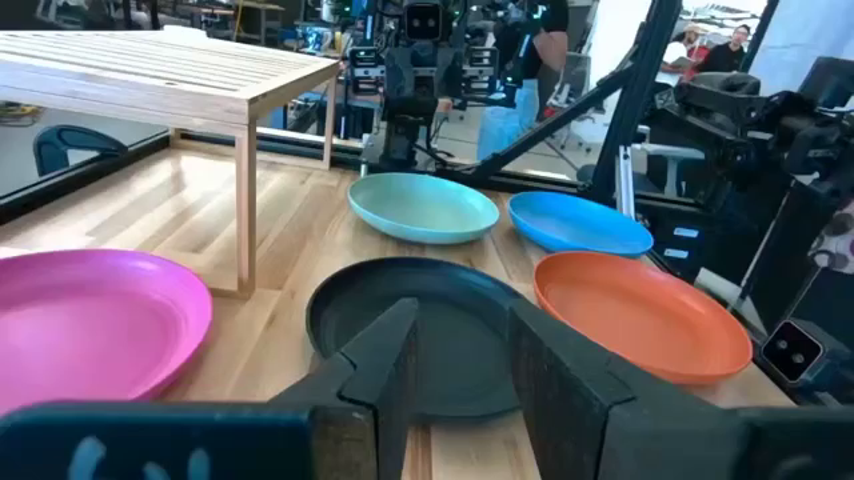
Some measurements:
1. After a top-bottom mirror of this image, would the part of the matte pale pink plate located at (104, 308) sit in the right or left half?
Left
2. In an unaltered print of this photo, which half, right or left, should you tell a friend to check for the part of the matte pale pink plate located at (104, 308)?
Left
